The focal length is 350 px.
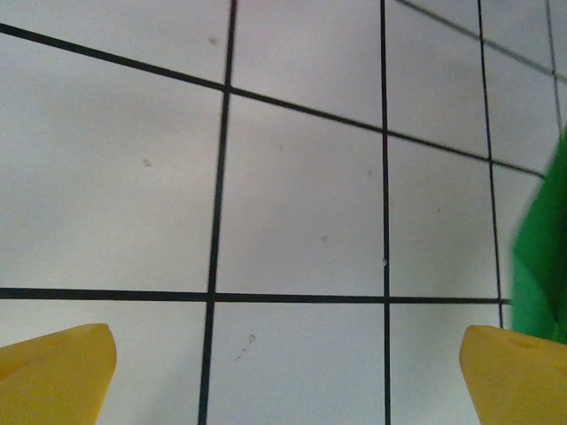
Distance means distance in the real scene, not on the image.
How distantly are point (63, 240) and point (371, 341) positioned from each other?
0.154 meters

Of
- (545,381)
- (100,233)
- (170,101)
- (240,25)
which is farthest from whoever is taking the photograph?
(240,25)

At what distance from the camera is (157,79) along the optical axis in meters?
0.158

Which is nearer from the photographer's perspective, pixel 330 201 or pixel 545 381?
pixel 545 381

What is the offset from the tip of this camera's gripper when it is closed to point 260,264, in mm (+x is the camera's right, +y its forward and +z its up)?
(-12, 73, 11)

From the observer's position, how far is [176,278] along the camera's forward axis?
0.490 ft

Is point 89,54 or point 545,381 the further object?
point 89,54

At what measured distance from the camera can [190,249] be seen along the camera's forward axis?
154mm

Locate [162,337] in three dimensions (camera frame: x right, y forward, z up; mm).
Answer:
(-49, 144, -51)

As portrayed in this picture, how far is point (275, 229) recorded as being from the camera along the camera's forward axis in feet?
0.567

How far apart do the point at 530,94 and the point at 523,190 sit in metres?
0.090

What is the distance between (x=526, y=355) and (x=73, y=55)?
183 mm

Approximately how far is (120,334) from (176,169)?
0.072 meters

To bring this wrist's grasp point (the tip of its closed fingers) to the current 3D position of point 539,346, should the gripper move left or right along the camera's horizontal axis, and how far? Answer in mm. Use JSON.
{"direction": "right", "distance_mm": 56}

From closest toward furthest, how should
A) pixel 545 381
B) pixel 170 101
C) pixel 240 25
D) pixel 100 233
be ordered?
pixel 545 381
pixel 100 233
pixel 170 101
pixel 240 25

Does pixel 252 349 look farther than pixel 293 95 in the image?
No

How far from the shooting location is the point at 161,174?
15.3 cm

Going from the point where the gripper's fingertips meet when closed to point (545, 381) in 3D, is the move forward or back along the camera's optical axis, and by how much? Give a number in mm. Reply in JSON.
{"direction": "back", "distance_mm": 28}

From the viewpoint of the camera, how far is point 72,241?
0.135 m

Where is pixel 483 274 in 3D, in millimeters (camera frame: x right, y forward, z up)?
(135, 234, -40)

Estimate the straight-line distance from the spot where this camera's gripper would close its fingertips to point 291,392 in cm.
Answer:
8.6

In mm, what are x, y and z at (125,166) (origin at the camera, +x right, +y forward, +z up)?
(-66, 147, 20)

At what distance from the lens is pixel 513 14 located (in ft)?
0.982

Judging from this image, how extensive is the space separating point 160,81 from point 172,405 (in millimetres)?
140

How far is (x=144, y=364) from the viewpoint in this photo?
0.457 feet

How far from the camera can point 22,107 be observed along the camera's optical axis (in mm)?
134

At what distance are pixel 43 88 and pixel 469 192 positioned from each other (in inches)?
9.81
